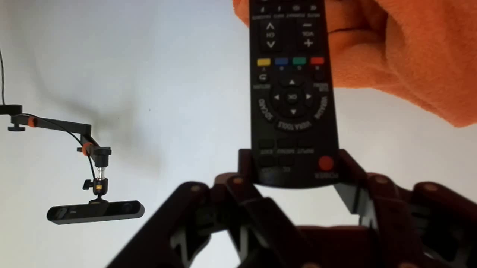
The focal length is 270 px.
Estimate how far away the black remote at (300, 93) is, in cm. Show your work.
Physical size ≈ 4.6 cm
Endpoints: (250, 95), (332, 93)
Size in the image = sqrt((332 - 250)^2 + (95 - 93)^2) = 82 px
Distance = focal length * physical size / size in the image = 270 * 4.6 / 82 = 15.1 cm
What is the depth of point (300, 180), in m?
0.142
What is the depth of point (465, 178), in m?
0.418
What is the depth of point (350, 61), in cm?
22.4
